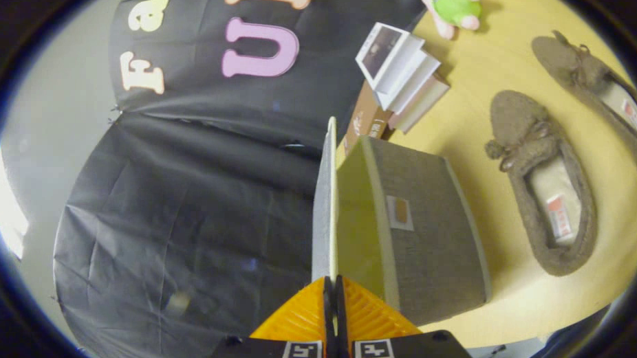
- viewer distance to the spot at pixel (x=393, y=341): 2.3 in
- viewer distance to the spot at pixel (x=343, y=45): 27.2 in
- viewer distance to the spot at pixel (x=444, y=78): 14.4 in
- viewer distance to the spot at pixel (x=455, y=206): 10.1 in
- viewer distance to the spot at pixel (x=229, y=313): 23.1 in
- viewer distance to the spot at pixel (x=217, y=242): 29.3 in
